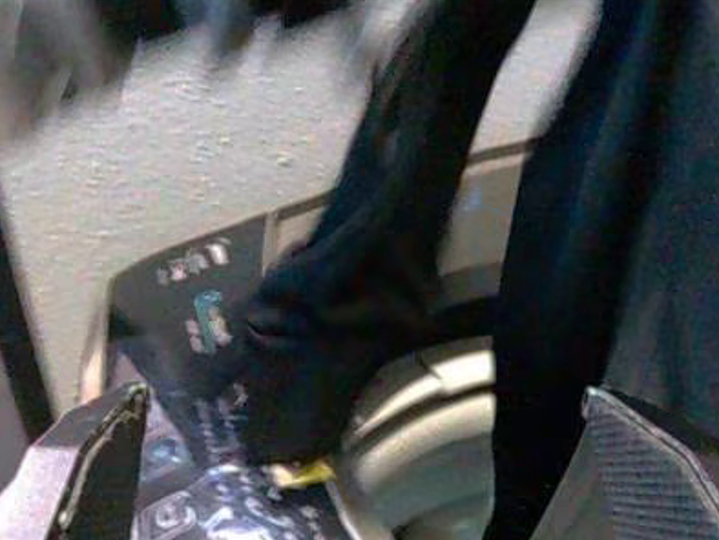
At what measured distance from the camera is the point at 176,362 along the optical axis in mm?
325

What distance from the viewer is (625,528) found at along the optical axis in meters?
0.105

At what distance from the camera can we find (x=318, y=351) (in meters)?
0.265

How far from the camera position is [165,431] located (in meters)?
0.272

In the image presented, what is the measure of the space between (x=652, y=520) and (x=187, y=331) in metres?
0.284

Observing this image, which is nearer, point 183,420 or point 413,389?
point 183,420

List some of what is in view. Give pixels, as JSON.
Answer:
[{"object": "hanging garment", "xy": [599, 159]}]

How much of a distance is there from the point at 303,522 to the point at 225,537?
0.025m

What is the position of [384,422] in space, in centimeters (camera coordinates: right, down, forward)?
(1.6, 10.0, 48.1)

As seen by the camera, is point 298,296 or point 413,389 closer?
point 298,296

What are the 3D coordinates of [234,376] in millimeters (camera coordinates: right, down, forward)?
(-51, 44, 299)

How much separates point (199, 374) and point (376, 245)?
110mm

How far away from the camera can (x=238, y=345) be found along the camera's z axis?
1.050 ft

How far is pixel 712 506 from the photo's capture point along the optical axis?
0.273 ft

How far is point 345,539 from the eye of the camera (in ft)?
0.759

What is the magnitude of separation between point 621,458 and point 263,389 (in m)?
0.182

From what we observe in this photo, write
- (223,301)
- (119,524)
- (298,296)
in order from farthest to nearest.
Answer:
(223,301) → (298,296) → (119,524)

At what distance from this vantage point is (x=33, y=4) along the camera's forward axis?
0.163 meters
